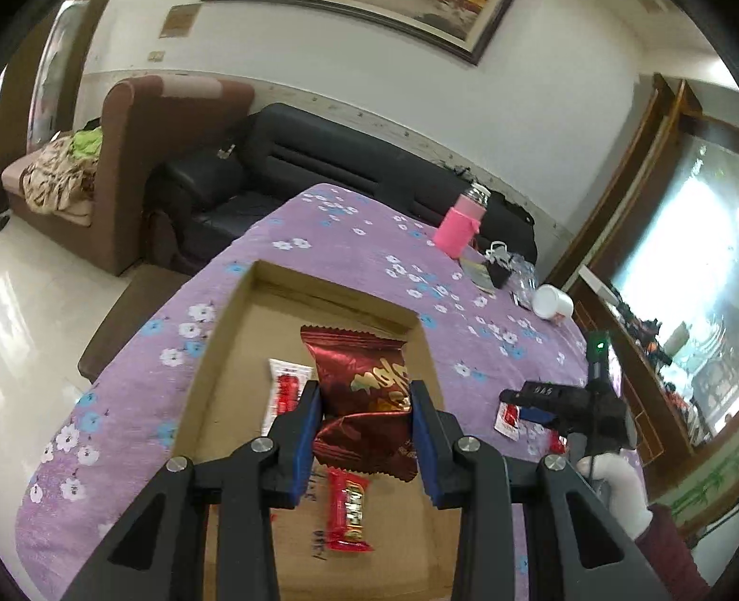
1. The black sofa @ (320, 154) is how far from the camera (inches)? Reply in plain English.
The depth of the black sofa @ (320, 154) is 54.3 inches.
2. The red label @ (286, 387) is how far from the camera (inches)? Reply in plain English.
The depth of the red label @ (286, 387) is 8.5 inches.
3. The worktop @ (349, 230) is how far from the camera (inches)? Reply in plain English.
The depth of the worktop @ (349, 230) is 21.3 inches.
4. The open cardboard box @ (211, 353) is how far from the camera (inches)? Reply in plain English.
The depth of the open cardboard box @ (211, 353) is 7.7 inches.
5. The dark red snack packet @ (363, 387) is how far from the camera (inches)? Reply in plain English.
The depth of the dark red snack packet @ (363, 387) is 4.1 inches.
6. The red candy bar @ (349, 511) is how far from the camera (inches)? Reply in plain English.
The depth of the red candy bar @ (349, 511) is 6.3 inches.
